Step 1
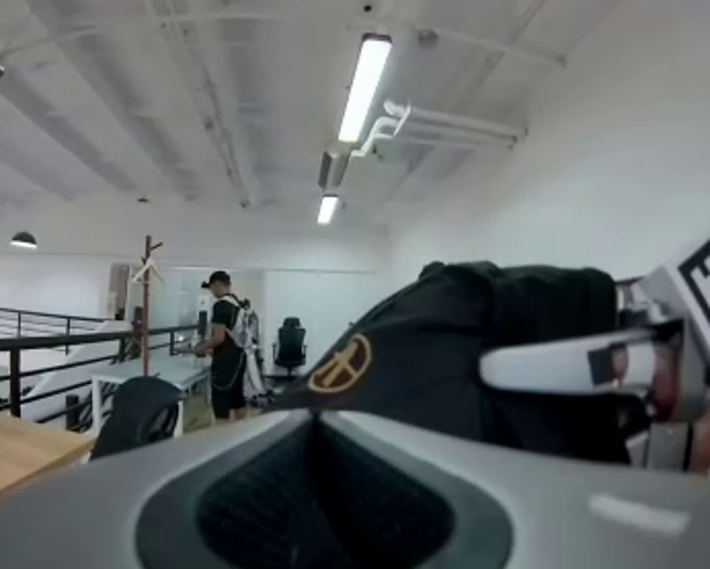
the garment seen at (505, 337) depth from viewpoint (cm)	19
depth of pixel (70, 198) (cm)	485
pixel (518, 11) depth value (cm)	164
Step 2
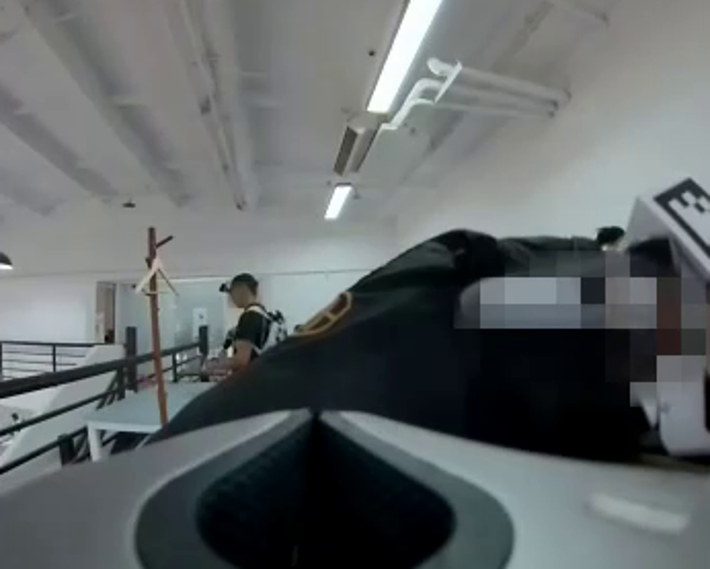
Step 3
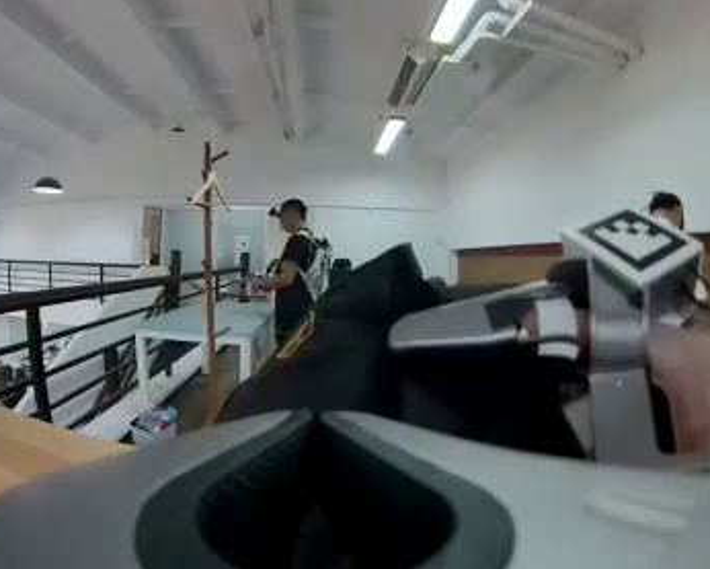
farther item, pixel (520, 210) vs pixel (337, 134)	pixel (337, 134)
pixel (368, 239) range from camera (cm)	552
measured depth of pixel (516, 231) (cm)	377
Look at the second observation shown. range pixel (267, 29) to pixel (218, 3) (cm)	46
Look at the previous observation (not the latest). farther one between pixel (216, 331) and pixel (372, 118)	pixel (216, 331)
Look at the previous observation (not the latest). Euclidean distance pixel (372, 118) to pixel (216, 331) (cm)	467
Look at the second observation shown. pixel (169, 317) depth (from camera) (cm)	517
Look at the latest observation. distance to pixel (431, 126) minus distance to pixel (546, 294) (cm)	431
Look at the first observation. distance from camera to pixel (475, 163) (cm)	333
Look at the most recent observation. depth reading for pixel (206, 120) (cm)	462
